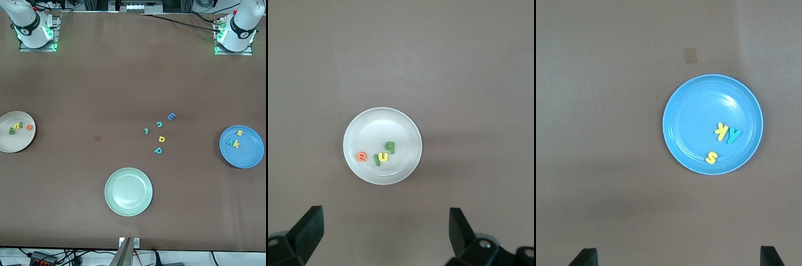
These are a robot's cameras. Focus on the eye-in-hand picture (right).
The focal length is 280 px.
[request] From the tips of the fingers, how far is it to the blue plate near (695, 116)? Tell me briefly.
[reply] The separation between the fingertips and the blue plate near (695, 116) measures 16.2 in.
